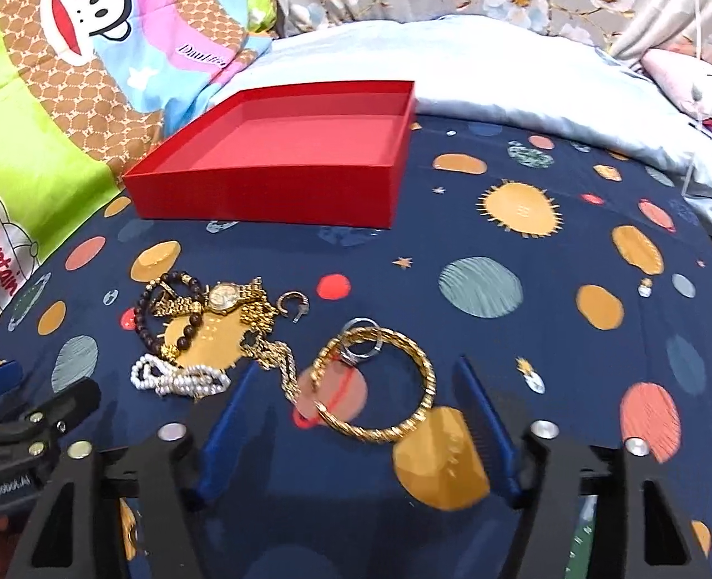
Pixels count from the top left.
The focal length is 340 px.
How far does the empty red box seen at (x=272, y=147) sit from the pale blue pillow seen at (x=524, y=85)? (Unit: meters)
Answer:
0.390 meters
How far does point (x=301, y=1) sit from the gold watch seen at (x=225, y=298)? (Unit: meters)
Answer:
1.207 meters
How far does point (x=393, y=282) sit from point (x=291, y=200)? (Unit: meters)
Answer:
0.094 meters
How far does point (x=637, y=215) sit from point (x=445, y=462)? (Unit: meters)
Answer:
0.287 meters
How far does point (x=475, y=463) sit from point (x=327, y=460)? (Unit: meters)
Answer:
0.064 meters
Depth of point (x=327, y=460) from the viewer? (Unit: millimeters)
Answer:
135 millimeters
